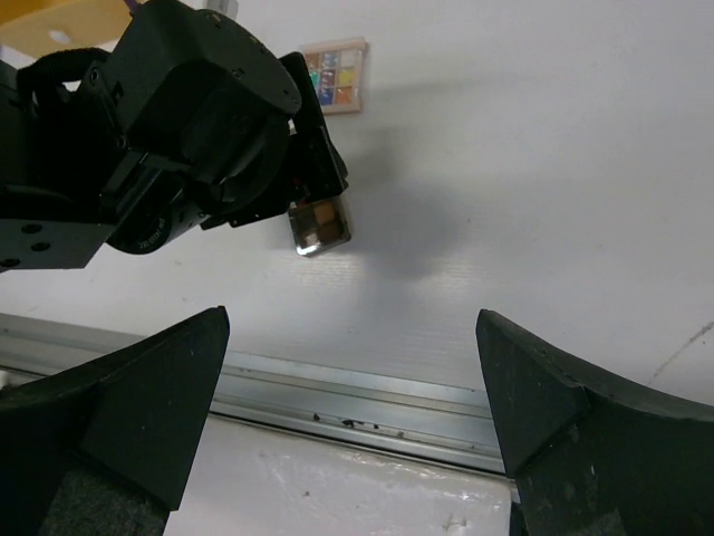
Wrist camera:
Should the hand be moved left or right to match up with the multicolour palette? Tell me briefly.
Hmm, left.
How far must I push the gripper forward so the fingertips line up with the multicolour palette? No need to be exact. Tell me briefly.
34 cm forward.
